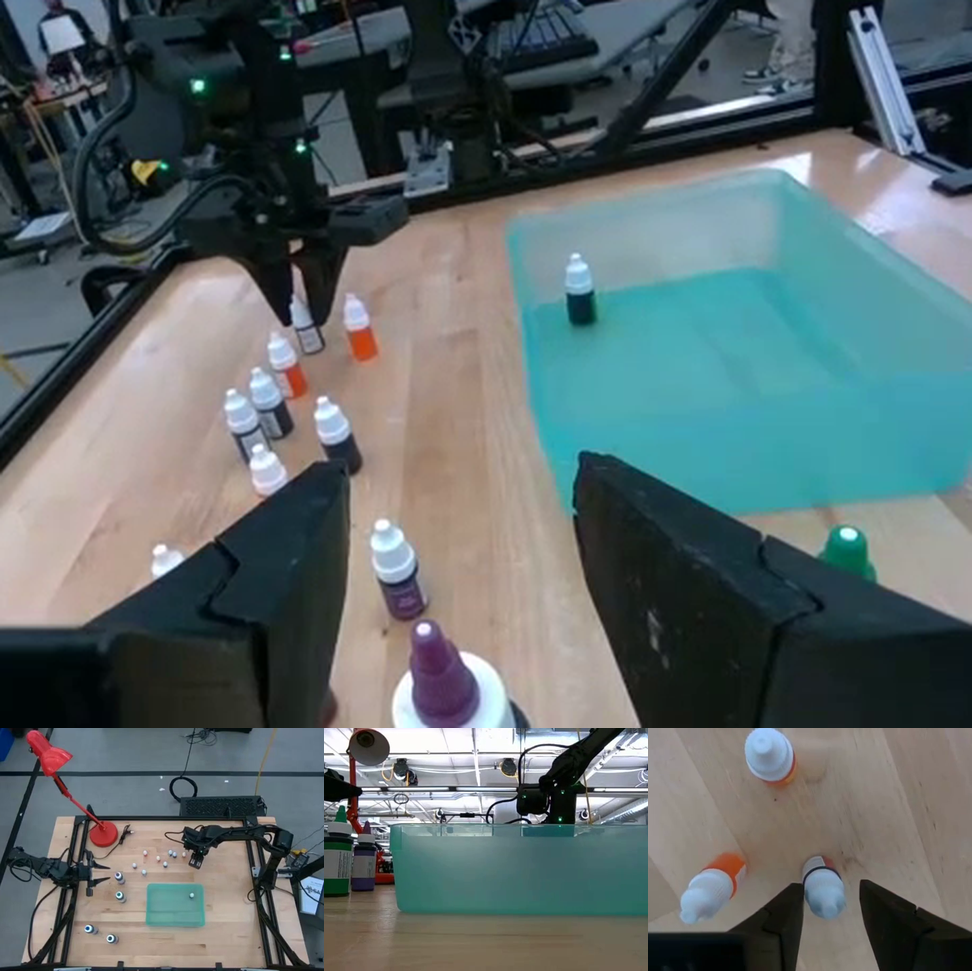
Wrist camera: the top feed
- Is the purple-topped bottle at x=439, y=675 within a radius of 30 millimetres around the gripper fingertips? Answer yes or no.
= no
